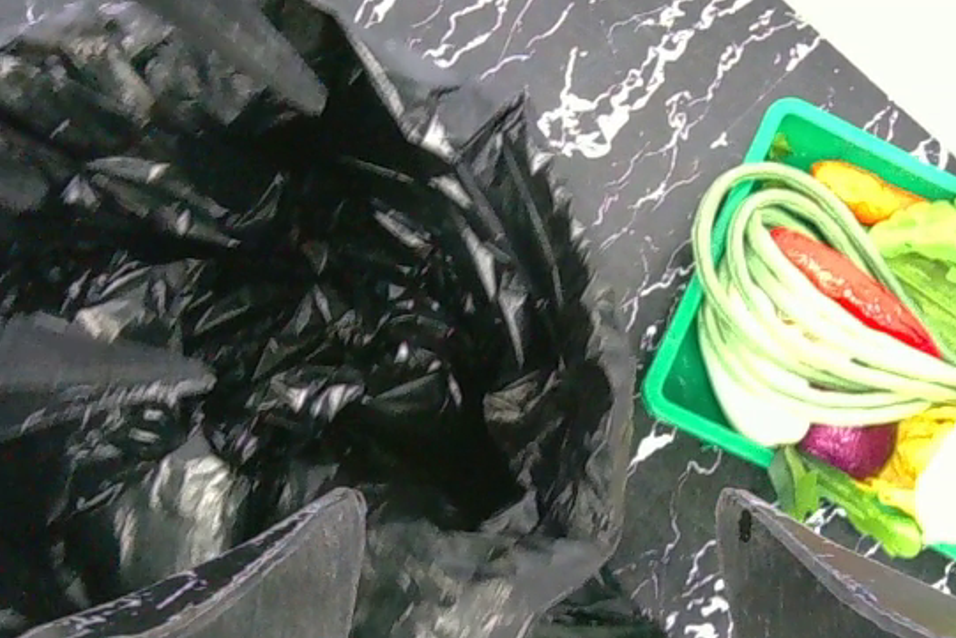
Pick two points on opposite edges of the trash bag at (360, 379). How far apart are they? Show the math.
True span ≈ 16.6 cm
Edges: (7, 401), (633, 363)
Span in the image = √((633 − 7)² + (401 − 363)²) = 627 px
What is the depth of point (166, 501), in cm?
25.1
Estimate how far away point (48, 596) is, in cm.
24.1
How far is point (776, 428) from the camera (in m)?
0.440
